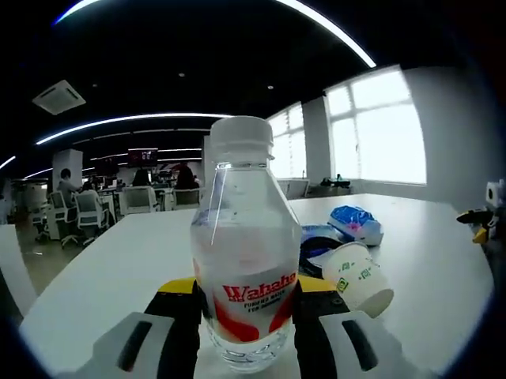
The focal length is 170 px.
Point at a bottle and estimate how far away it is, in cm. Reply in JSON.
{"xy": [245, 232], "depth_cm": 7.6}
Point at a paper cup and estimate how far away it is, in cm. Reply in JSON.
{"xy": [350, 268], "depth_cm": 14.4}
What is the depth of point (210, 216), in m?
0.082
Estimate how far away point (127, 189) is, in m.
2.120
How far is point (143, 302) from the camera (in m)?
0.161
